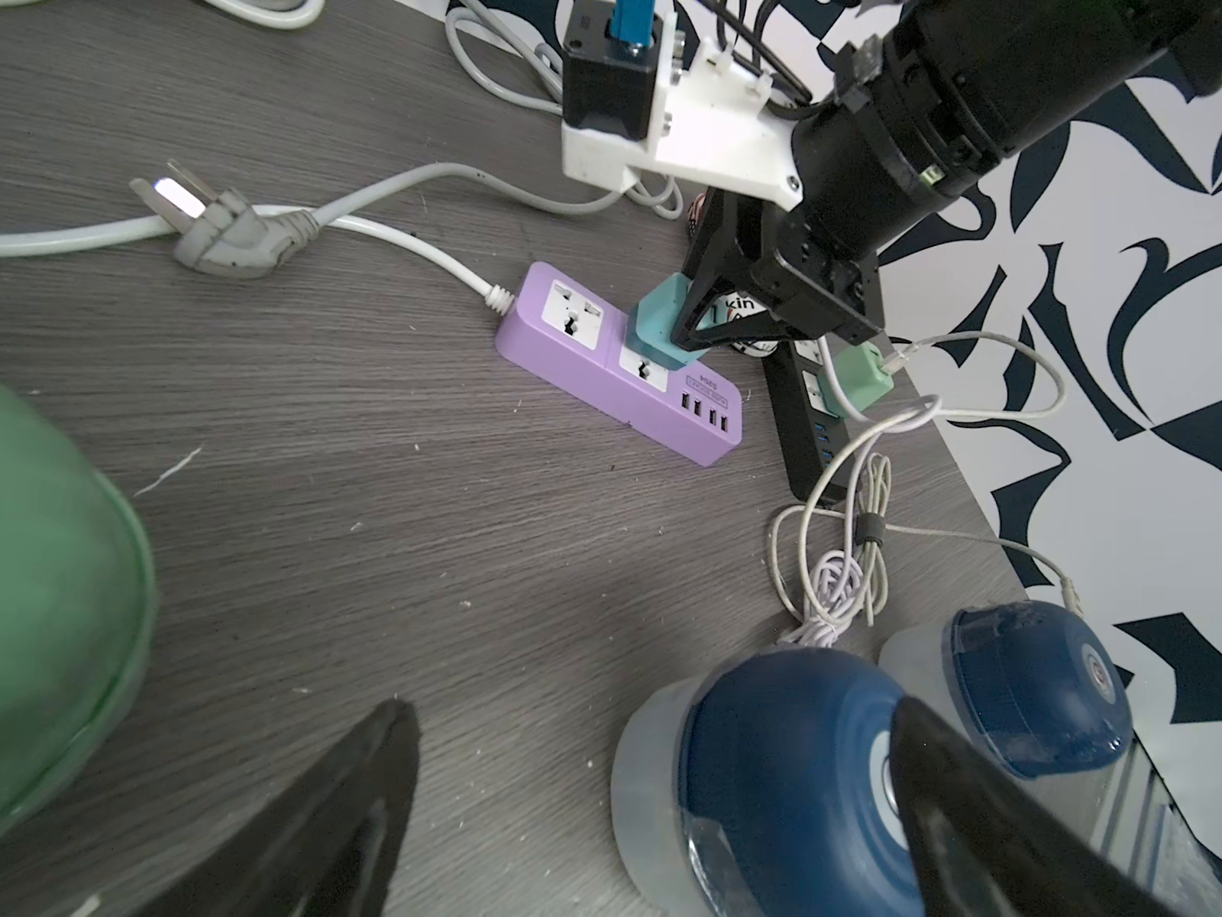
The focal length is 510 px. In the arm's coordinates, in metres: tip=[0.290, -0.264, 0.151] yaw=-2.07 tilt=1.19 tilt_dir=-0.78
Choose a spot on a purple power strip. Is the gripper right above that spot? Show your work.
Purple power strip: at (559, 335)
Where the gripper would land: (428, 784)
Gap right in the image ≈ 0.012 m
Gap up in the image ≈ 0.190 m
Image right, in the arm's axes = (cos(yaw), sin(yaw)) = (cos(-2.07), sin(-2.07)) = (-0.479, -0.878)
Image up, in the arm's axes = (-sin(yaw), cos(yaw)) = (0.878, -0.479)
Move = gap right × image right + gap up × image up = 0.012 × (-0.479, -0.878) + 0.190 × (0.878, -0.479) = (0.161, -0.102) m
Goal = tip + move = (0.290, -0.264) + (0.161, -0.102) = (0.451, -0.366) m
Distance to move = √(0.161² + (-0.102)²) = 0.191 m
Lined up (within 0.02 m)? 0.191 ≥ 0.02, so no
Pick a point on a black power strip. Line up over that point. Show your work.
Black power strip: at (813, 431)
Where the gripper would land: (428, 784)
Gap right in the image ≈ 0.223 m
Gap up in the image ≈ 0.218 m
Image right, in the arm's axes = (cos(yaw), sin(yaw)) = (cos(-2.07), sin(-2.07)) = (-0.479, -0.878)
Image up, in the arm's axes = (-sin(yaw), cos(yaw)) = (0.878, -0.479)
Move = gap right × image right + gap up × image up = 0.223 × (-0.479, -0.878) + 0.218 × (0.878, -0.479) = (0.085, -0.300) m
Goal = tip + move = (0.290, -0.264) + (0.085, -0.300) = (0.375, -0.564) m
Distance to move = √(0.085² + (-0.300)²) = 0.312 m
Lined up before the move (within 0.02 m)? 0.312 ≥ 0.02, so no
